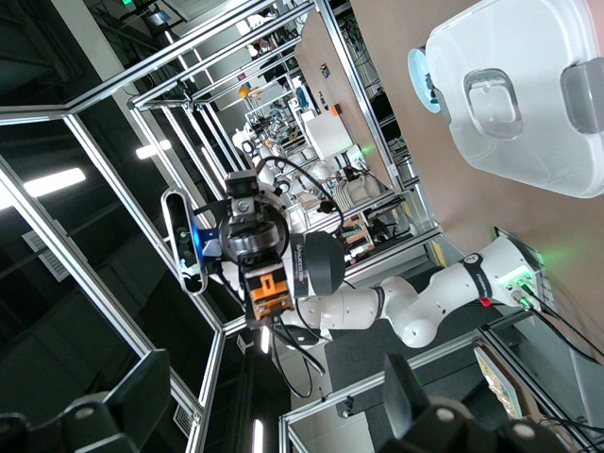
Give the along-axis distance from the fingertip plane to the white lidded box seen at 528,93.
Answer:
roughly 26.5 cm
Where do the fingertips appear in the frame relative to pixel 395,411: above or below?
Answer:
above
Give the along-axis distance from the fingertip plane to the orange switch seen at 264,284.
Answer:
roughly 23.1 cm
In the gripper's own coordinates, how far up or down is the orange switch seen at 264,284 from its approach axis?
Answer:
2.8 cm down
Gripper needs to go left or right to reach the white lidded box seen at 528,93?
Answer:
right
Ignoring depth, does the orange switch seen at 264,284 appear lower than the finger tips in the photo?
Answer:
no
